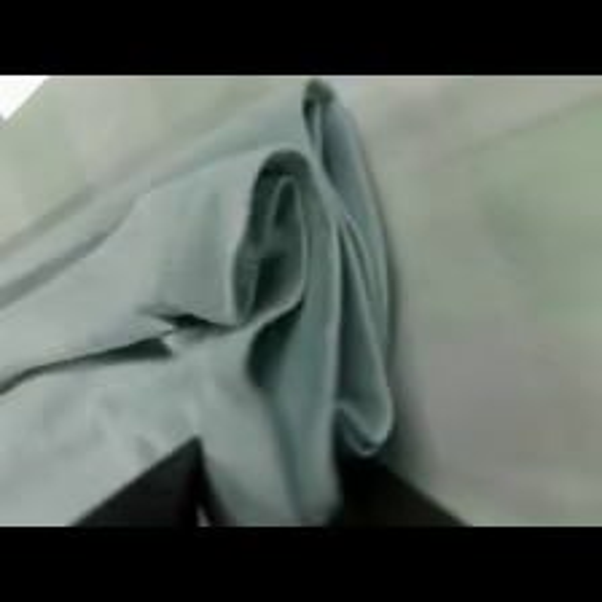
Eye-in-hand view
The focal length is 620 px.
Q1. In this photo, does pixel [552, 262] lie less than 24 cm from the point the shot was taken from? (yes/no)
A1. Yes

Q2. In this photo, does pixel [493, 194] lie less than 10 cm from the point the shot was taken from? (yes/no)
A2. No

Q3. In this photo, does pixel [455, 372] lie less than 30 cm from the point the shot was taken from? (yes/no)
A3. Yes

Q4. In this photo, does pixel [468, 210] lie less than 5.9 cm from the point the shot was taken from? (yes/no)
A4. No

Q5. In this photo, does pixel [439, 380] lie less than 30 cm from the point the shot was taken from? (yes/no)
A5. Yes

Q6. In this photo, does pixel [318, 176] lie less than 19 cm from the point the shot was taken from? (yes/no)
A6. Yes

